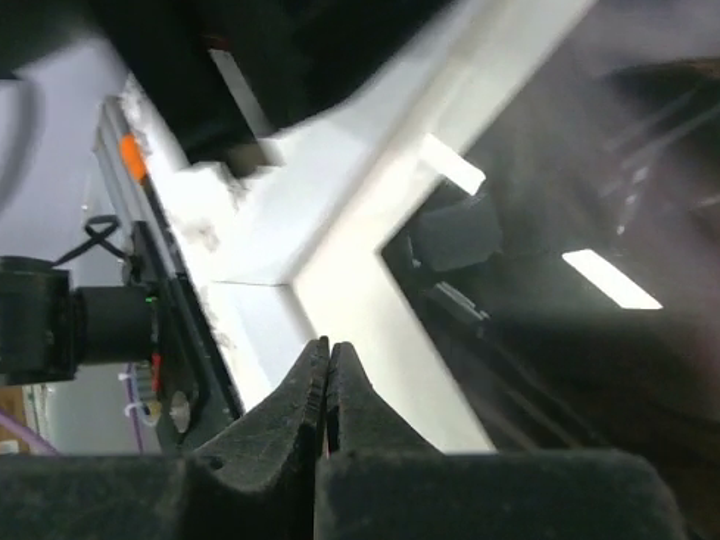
- I want the depth gap: how far behind the spot at pixel (242, 412) is the spot at pixel (196, 208) (metres)? Return JSON.
- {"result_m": 0.06}
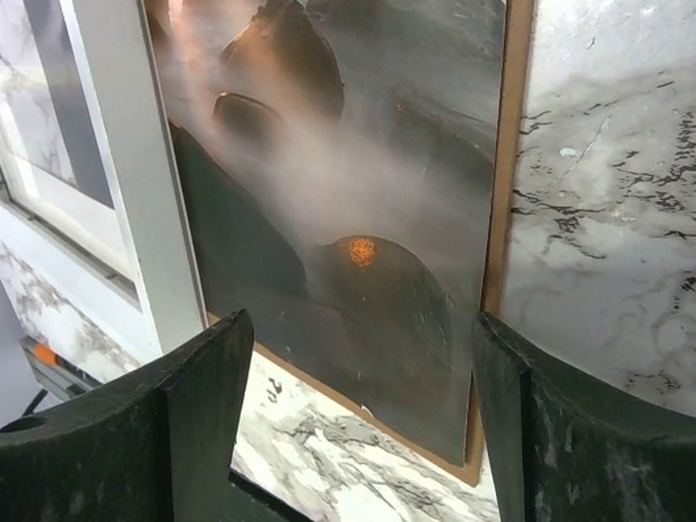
- I want the depth gap: how far behind the spot at pixel (536, 466) is the spot at pixel (274, 512) (metres)? Return JSON.
- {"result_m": 0.26}
